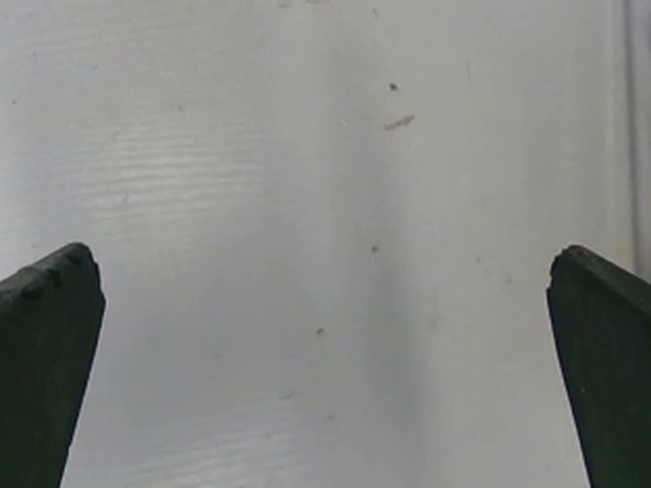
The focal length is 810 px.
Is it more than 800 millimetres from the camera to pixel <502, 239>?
No.
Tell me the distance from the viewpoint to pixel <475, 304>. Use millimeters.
362 millimetres.
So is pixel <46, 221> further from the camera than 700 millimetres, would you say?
No.
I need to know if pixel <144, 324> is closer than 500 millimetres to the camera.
Yes.
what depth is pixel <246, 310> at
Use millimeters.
347 millimetres.
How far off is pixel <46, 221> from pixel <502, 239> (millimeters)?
197 millimetres.
